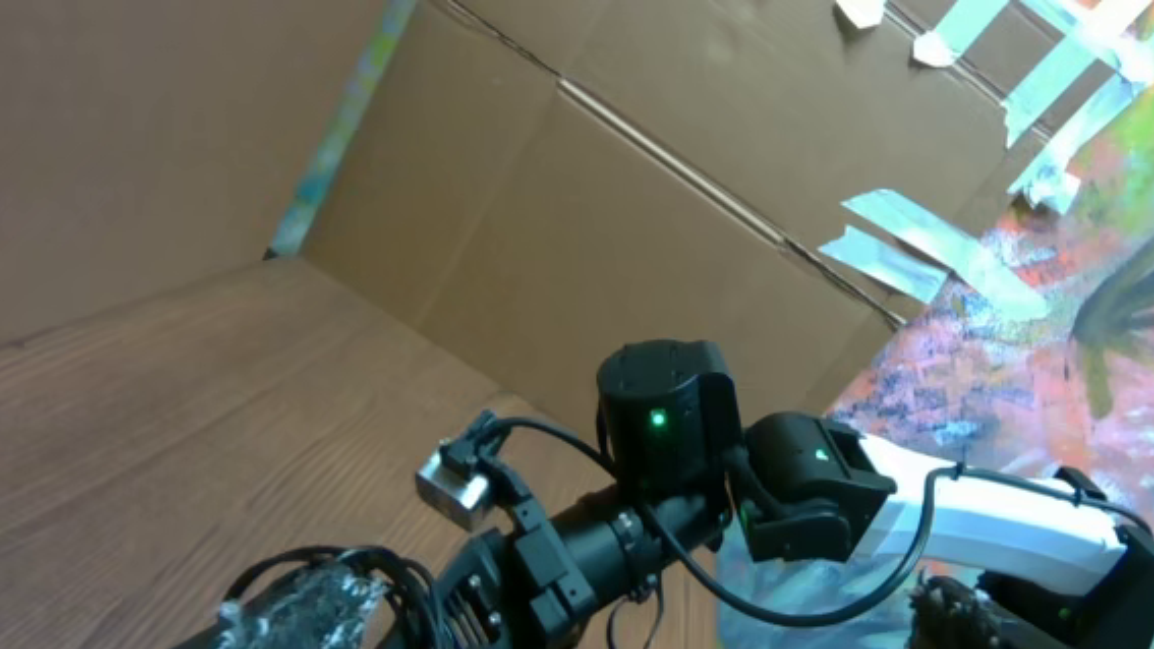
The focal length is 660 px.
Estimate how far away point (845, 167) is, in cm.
89.7
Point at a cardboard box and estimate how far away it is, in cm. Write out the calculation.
Pixel: (613, 151)
Edge pixels: (320, 214), (998, 214)
Size in the image = 998 - 320 = 678 px
Real size ≈ 98.1 cm
Distance = focal length * real size / size in the image = 660 * 98.1 / 678 = 95.5 cm
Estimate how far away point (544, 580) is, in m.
0.314
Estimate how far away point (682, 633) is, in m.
0.831
